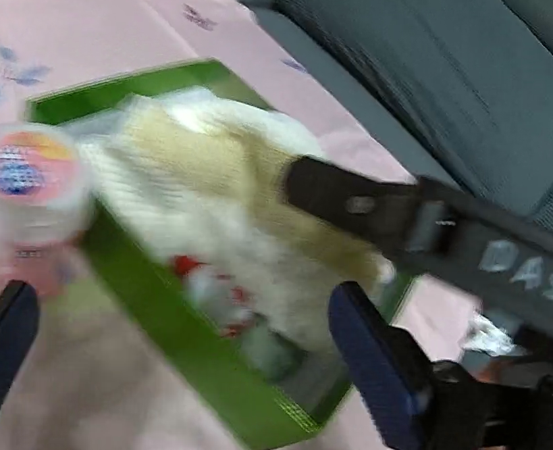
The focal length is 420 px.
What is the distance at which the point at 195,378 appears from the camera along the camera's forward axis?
235 mm

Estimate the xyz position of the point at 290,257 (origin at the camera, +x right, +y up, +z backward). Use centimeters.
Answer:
(0.9, -2.1, -26.1)

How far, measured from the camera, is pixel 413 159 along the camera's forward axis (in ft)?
2.203

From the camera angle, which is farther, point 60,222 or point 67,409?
point 67,409

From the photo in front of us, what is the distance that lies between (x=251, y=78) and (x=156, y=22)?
15.2 cm

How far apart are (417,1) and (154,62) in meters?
0.551

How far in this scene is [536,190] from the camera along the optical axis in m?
0.693

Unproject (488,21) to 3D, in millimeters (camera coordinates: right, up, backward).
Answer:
(444, 373, -675)

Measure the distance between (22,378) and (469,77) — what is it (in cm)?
77.9

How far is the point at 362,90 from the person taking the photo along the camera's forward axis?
745 mm

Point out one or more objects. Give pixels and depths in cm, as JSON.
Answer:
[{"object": "pink tub", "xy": [32, 165], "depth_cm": 16.5}]

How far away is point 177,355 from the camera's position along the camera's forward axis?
0.772 ft

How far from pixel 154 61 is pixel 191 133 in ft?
0.878

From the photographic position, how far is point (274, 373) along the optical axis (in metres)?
0.258

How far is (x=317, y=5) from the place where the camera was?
2.458 ft

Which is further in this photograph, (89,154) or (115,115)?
(115,115)

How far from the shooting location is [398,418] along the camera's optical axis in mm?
78

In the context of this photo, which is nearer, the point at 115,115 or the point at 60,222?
the point at 60,222
